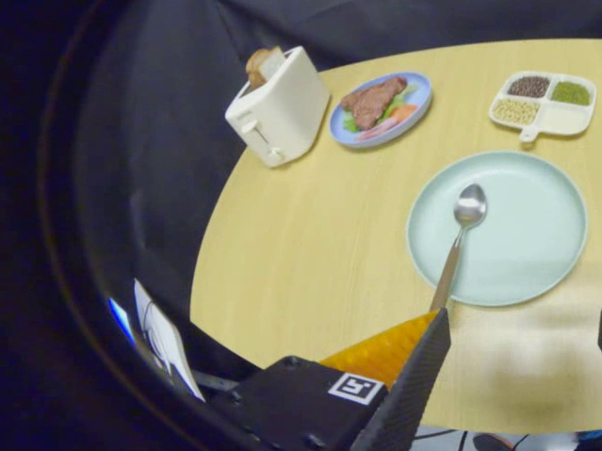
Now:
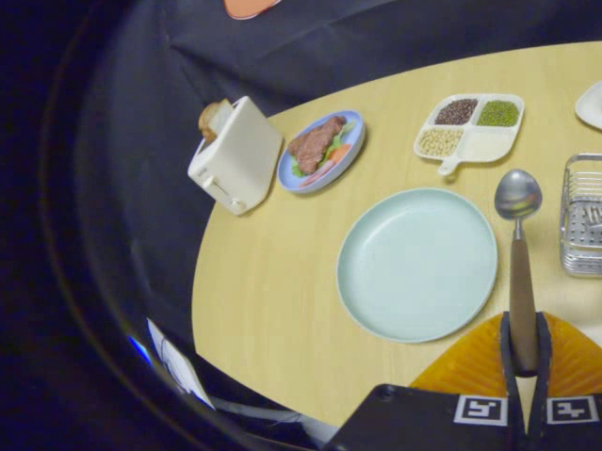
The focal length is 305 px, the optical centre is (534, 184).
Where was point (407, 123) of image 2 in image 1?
[475, 92]
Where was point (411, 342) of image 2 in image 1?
[489, 305]
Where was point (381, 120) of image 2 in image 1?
[444, 86]
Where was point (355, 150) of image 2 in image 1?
[422, 110]
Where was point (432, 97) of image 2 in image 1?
[500, 71]
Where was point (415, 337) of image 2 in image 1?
[494, 299]
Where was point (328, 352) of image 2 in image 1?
[378, 318]
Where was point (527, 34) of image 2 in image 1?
[586, 26]
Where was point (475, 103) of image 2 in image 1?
[547, 81]
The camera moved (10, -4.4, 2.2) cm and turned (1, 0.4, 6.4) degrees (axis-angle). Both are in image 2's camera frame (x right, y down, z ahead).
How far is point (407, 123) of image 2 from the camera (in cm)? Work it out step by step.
Match in image 1: (475, 92)
Lens distortion: too large to triangulate
Depth ≈ 51.1 cm
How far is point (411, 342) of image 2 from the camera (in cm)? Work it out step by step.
Match in image 1: (489, 305)
Lens distortion: too large to triangulate
Depth ≈ 25.4 cm
